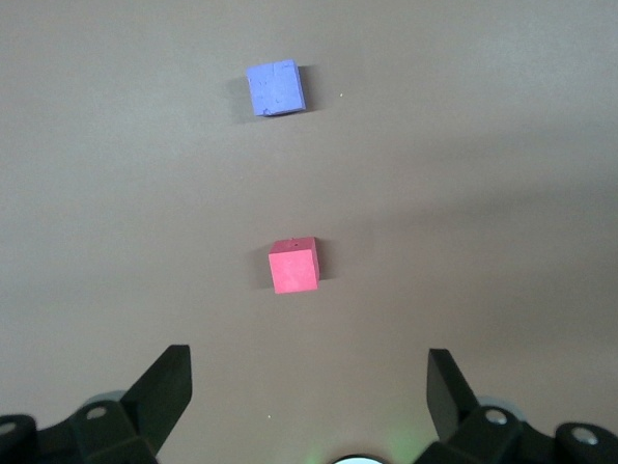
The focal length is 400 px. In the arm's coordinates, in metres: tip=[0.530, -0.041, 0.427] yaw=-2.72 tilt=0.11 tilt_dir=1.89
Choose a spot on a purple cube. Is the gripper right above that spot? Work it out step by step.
Purple cube: at (275, 88)
Spot straight below the gripper: (331, 205)
Offset right in the image ≈ -0.066 m
Offset up in the image ≈ 0.157 m
Image right, in the arm's axes = (cos(yaw), sin(yaw)) = (cos(-2.72), sin(-2.72)) = (-0.912, -0.409)
Image up, in the arm's axes = (-sin(yaw), cos(yaw)) = (0.409, -0.912)
Move = offset right × image right + offset up × image up = -0.066 × (-0.912, -0.409) + 0.157 × (0.409, -0.912) = (0.124, -0.116) m
Target = tip + move = (0.530, -0.041) + (0.124, -0.116) = (0.654, -0.157) m
Distance to move = √(0.124² + (-0.116)²) = 0.170 m
Lined up (within 0.02 m)? 0.170 ≥ 0.02, so no
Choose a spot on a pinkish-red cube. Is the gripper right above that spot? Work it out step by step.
Pinkish-red cube: at (293, 266)
Spot straight below the gripper: (331, 205)
Offset right in the image ≈ -0.053 m
Offset up in the image ≈ -0.076 m
Image right, in the arm's axes = (cos(yaw), sin(yaw)) = (cos(-2.72), sin(-2.72)) = (-0.912, -0.409)
Image up, in the arm's axes = (-sin(yaw), cos(yaw)) = (0.409, -0.912)
Move = offset right × image right + offset up × image up = -0.053 × (-0.912, -0.409) + (-0.076) × (0.409, -0.912) = (0.017, 0.091) m
Target = tip + move = (0.530, -0.041) + (0.017, 0.091) = (0.547, 0.050) m
Distance to move = √(0.017² + 0.091²) = 0.093 m
Lined up (within 0.02 m)? 0.093 ≥ 0.02, so no
